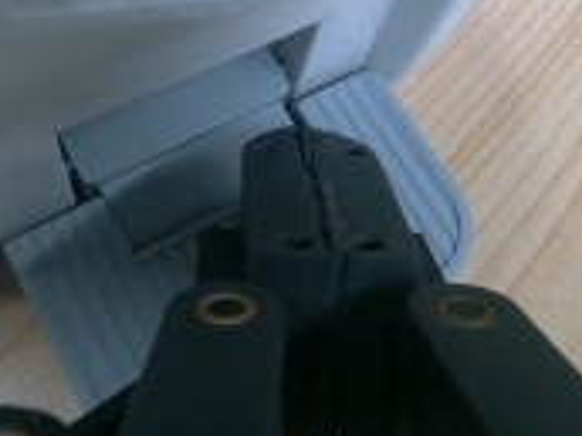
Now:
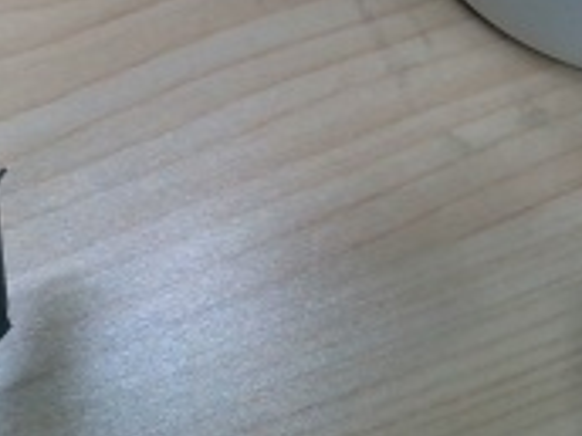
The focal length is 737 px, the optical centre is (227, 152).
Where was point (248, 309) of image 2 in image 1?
out of view
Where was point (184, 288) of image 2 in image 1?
out of view
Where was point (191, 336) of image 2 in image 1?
out of view
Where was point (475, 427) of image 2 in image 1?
out of view
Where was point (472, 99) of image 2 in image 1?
out of view
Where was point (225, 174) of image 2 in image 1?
out of view
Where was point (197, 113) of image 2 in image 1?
out of view
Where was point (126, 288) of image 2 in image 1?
out of view
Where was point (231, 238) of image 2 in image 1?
out of view
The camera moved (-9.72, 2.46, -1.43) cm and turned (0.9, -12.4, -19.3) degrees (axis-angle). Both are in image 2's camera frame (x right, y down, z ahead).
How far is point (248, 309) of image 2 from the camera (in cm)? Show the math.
Match in image 1: out of view, so can't triangulate
Depth by eye ≈ 11.9 cm
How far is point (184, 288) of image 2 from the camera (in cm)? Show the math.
Match in image 1: out of view, so can't triangulate
Depth by eye ≈ 12.0 cm
